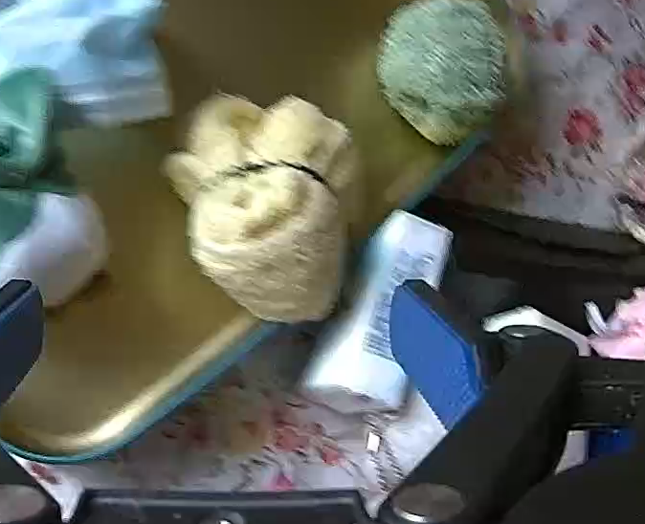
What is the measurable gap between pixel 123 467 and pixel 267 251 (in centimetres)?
10.5

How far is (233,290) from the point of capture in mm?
241

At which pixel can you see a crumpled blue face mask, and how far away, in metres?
(63, 40), 0.231 metres

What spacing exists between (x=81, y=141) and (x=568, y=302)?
218 millimetres

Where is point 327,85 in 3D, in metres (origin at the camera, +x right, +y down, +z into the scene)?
(0.003, -0.079, 0.315)

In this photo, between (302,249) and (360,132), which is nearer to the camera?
(302,249)

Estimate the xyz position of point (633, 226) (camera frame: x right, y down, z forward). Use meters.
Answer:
(0.162, -0.013, 0.347)

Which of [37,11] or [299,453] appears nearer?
[37,11]

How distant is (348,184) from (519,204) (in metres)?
0.124

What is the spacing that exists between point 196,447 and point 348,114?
0.520 feet

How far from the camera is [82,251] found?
227 millimetres

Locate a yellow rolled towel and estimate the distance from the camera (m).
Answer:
[264, 212], 0.230 m

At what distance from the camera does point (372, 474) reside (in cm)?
29.7

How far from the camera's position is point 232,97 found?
11.74 inches

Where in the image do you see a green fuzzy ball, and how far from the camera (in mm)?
(441, 66), 292 mm

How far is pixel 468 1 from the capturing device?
0.303m

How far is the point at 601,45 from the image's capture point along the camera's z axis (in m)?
0.374

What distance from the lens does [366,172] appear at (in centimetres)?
31.1

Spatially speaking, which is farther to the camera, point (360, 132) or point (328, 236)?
point (360, 132)

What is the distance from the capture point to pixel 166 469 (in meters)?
0.266
